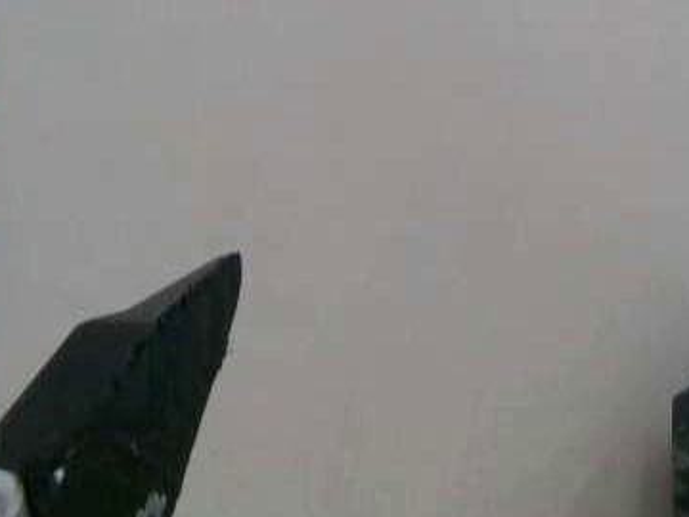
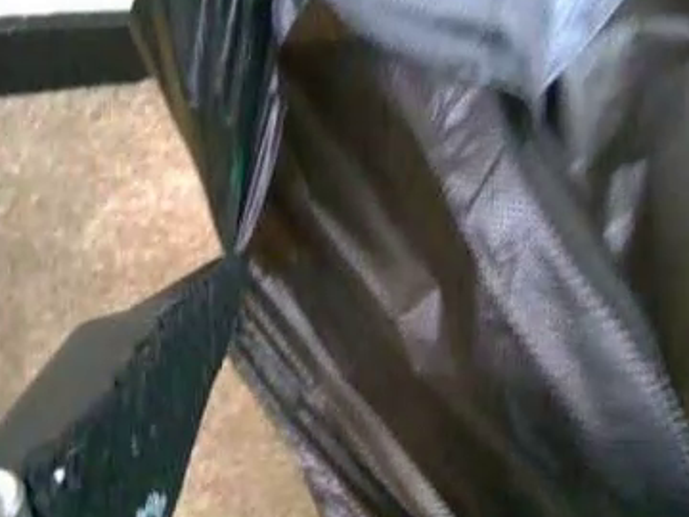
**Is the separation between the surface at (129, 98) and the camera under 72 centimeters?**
yes

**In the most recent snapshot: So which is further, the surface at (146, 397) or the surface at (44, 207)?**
the surface at (44, 207)

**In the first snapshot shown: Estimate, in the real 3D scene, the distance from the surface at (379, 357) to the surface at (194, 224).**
Best guess: 13.5 centimeters.

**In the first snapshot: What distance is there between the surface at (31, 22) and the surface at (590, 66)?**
That's roughly 35.7 centimeters.

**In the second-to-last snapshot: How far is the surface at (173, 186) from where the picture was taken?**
That's 41.6 centimeters.

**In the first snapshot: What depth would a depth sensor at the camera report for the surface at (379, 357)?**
Roughly 40.5 centimeters from the viewpoint.

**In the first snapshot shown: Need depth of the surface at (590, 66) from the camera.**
It's about 38.8 centimeters away.

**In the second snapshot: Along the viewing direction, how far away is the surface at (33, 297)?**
About 43.1 centimeters from the camera.

